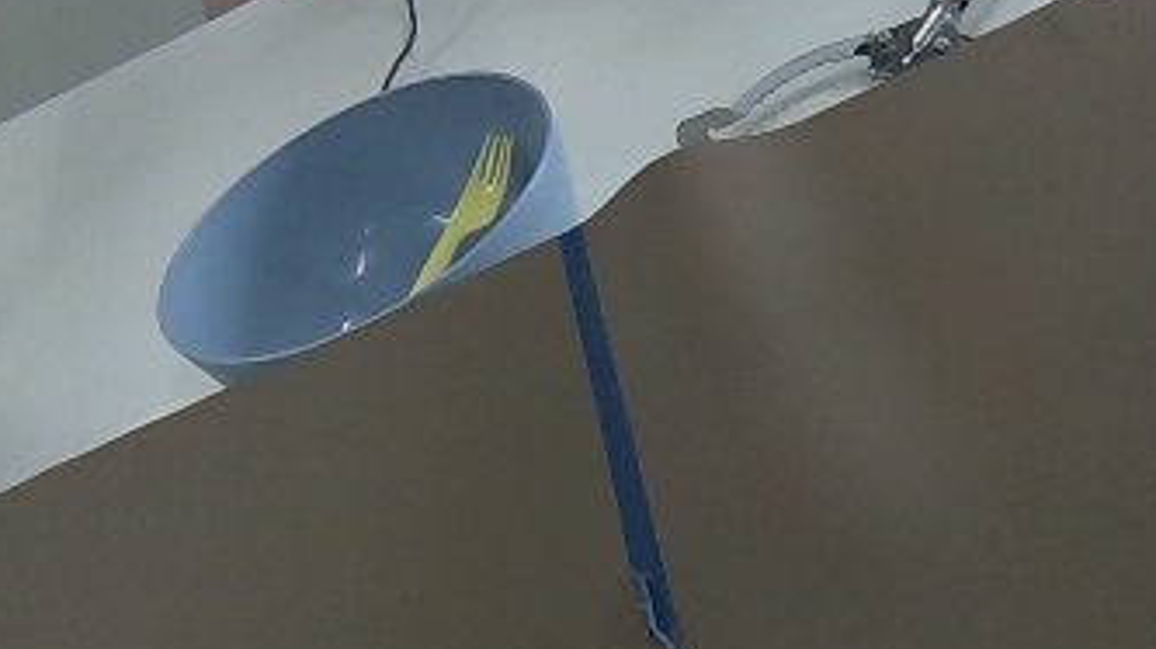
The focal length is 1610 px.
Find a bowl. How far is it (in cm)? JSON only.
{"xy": [314, 244], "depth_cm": 77.2}
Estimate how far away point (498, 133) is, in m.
0.762
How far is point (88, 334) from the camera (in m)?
0.940
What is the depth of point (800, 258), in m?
0.548
